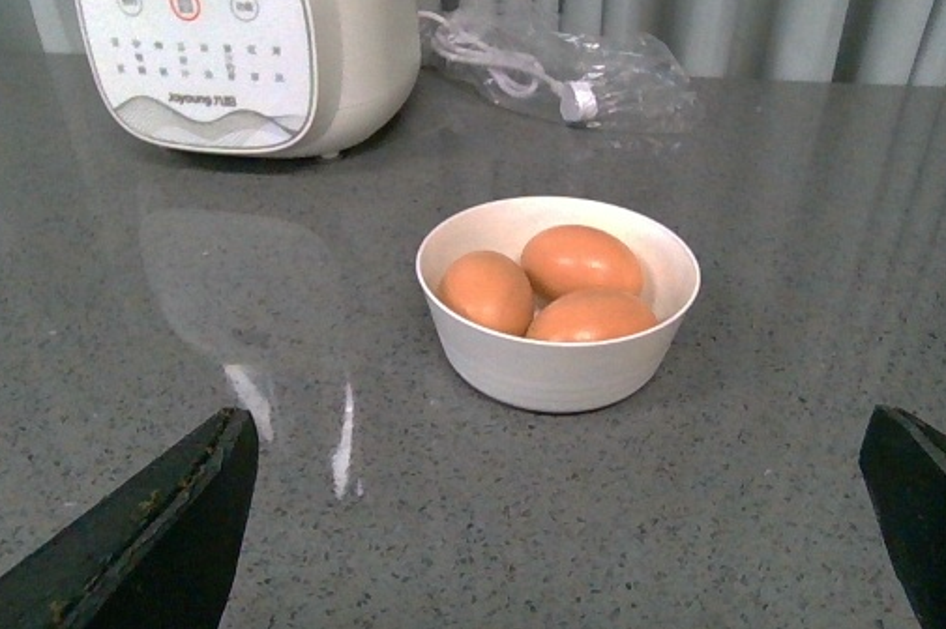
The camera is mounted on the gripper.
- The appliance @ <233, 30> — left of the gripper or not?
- yes
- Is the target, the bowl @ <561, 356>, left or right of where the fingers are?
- right
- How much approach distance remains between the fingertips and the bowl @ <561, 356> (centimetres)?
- 14 cm
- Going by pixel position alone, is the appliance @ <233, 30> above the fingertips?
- yes
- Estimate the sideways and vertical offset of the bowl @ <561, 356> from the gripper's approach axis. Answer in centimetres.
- right: 2 cm, down: 10 cm
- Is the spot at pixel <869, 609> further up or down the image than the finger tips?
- down
